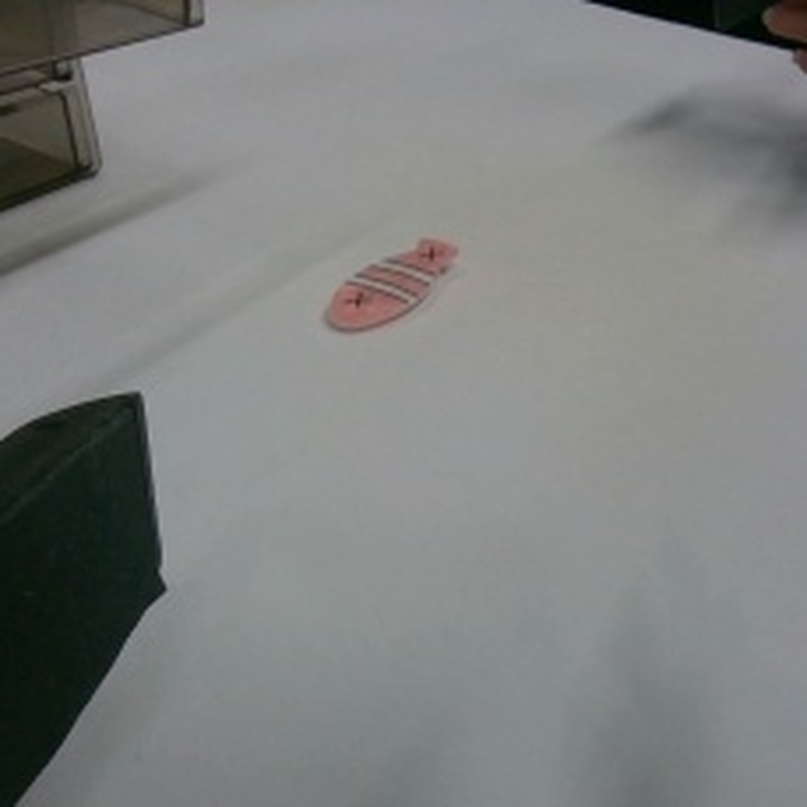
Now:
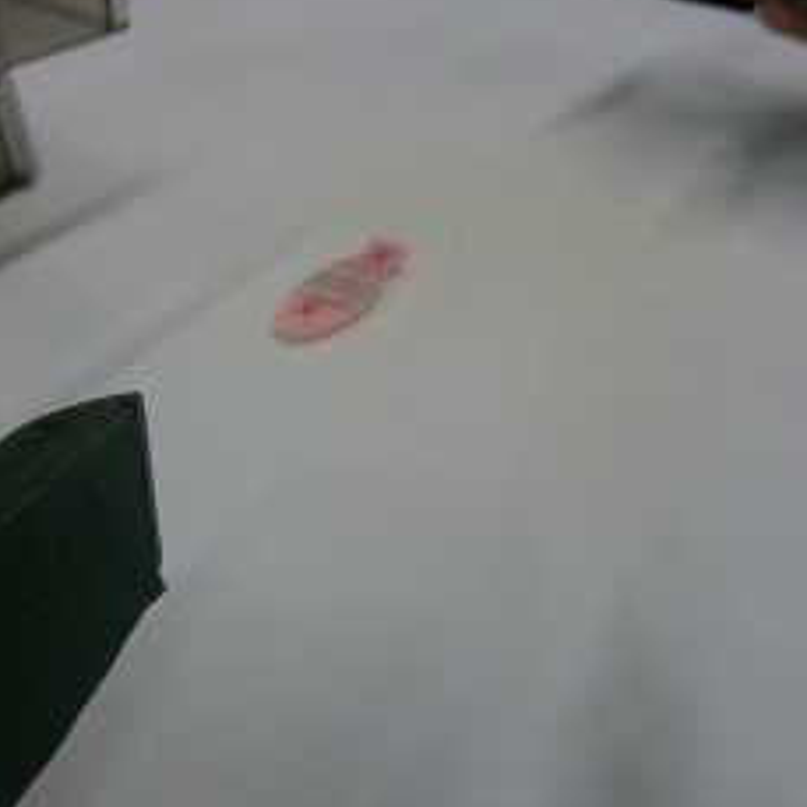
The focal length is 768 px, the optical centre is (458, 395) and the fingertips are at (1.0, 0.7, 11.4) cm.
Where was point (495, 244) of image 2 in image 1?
[544, 249]
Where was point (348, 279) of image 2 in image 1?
[400, 273]
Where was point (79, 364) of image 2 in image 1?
[132, 345]
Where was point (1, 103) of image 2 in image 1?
[72, 96]
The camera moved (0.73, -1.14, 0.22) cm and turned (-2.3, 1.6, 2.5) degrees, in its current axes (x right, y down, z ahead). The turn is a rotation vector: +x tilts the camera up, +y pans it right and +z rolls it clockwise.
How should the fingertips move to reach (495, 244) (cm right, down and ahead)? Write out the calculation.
Same point in image 1: (544, 249)
Lens distortion: small
Corrected for the turn = (544, 249) rotated by (2.3, -1.6, -2.5) degrees = (516, 214)
Shift in y = 214 - 244 = -30 px
Pixels from centre = 214 - 395 = -181 px
Depth = (focal length * move down - pixels from centre * move ahead) / shift = (768 * (-1.14) - (-181) * 0.22) / (-30) = (-875.52 - (-39.82)) / (-30) = -835.7 / (-30) = 27.9 cm
Right of the camera = (x - centre x) * depth / focal length = (495 - 458) * 27.9 / 768 = 1.3 cm
Down from the camera = (y - centre y) * depth / focal length = (244 - 395) * 27.9 / 768 = -5.5 cm
From the fingertips = (right, down, depth) - fingertips = (1.3, -5.5, 27.9) - (1.0, 0.7, 11.4) = (0.3, -6.2, 16.5) cm
Between the fingers? no
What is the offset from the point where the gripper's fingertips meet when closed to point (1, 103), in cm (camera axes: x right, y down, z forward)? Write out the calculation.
Same point in image 1: (72, 96)
Lens distortion: small
Corrected for the turn = (72, 96) rotated by (2.3, -1.6, -2.5) degrees = (24, 73)
Shift in y = 73 - 103 = -30 px
Pixels from centre = 73 - 395 = -322 px
Depth = (focal length * move down - pixels from centre * move ahead) / shift = (768 * (-1.14) - (-322) * 0.22) / (-30) = (-875.52 - (-70.84)) / (-30) = -804.68 / (-30) = 26.8 cm
Right of the camera: about -16.1 cm
Down from the camera: about -10.3 cm
From the fingertips = (right, down, depth) - fingertips = (-16.1, -10.3, 26.8) - (1.0, 0.7, 11.4) = (-17.1, -11.0, 15.4) cm
Between the fingers? no
